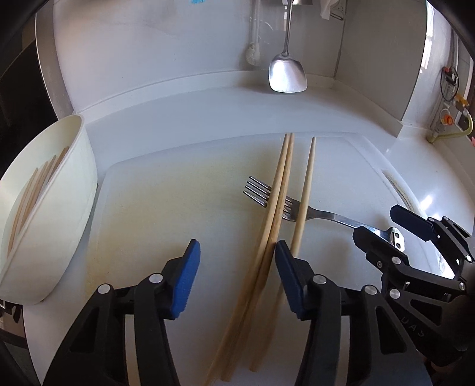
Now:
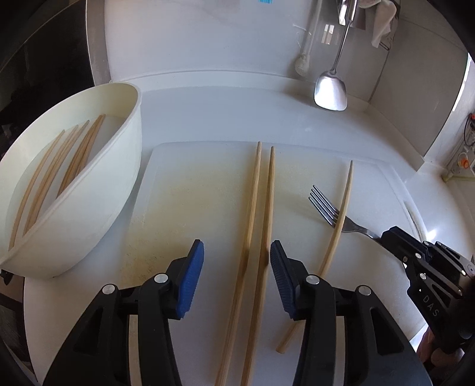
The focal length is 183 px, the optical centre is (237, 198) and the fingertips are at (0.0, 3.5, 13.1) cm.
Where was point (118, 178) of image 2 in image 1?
[72, 204]
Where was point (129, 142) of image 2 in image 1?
[74, 171]
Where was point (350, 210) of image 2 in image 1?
[313, 193]
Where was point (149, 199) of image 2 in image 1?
[102, 219]
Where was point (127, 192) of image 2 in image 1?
[84, 216]
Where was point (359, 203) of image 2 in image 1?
[324, 182]
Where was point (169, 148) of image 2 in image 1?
[119, 167]
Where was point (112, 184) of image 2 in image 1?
[67, 211]
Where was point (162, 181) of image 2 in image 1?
[112, 200]
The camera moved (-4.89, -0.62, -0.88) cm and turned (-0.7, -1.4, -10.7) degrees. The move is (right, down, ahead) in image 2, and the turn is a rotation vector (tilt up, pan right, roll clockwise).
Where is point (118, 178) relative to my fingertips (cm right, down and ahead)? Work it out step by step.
Same point in image 1: (72, 204)
Lens distortion: too large to triangulate
Depth by eye: about 12.2 cm
Right of the camera: about -9.4 cm
Down from the camera: about -1.6 cm
From the fingertips = (right, down, depth) - fingertips = (-9.4, -1.6, 12.2) - (0.0, 3.5, 13.1) = (-9.4, -5.1, -0.9) cm
Between the fingers? no
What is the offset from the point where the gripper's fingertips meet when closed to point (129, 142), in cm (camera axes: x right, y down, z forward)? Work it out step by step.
Same point in image 1: (74, 171)
Lens distortion: too large to triangulate
Depth by eye: about 12.6 cm
Right of the camera: about -8.9 cm
Down from the camera: about -4.6 cm
From the fingertips = (right, down, depth) - fingertips = (-8.9, -4.6, 12.6) - (0.0, 3.5, 13.1) = (-8.9, -8.1, -0.5) cm
Between the fingers? no
